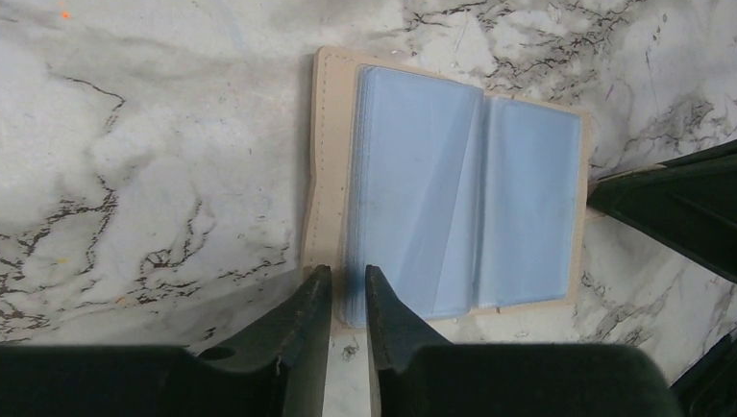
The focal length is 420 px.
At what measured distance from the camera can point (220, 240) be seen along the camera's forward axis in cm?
13.4

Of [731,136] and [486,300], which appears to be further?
[731,136]

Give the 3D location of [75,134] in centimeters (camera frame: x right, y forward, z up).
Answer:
(-8.0, 11.3, 2.0)

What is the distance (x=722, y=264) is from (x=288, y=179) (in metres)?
0.218

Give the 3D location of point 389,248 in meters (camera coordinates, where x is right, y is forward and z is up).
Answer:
(0.008, 0.165, -0.016)

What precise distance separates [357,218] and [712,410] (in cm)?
39.0

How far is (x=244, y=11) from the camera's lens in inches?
5.32

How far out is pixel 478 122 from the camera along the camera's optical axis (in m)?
0.185

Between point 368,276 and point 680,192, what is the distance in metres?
0.181

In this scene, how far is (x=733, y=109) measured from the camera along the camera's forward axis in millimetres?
352

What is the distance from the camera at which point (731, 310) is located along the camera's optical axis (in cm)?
37.8

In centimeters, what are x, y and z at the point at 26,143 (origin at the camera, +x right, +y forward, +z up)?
(-8.9, 10.7, 1.7)

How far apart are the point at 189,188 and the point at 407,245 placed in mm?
85

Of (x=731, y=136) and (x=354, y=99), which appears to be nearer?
(x=354, y=99)

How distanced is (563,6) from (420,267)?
0.162 meters

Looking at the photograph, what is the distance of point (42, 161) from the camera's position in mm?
109

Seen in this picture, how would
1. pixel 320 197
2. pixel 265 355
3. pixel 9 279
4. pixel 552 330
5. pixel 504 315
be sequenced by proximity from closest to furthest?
pixel 265 355 < pixel 9 279 < pixel 320 197 < pixel 504 315 < pixel 552 330

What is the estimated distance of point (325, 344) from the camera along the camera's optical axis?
0.116 metres

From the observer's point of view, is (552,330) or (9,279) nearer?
(9,279)

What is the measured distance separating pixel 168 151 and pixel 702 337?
430 millimetres

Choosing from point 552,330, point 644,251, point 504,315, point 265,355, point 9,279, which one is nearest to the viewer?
point 265,355

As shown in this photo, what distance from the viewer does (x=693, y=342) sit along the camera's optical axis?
0.337 m

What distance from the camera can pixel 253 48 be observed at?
137 mm
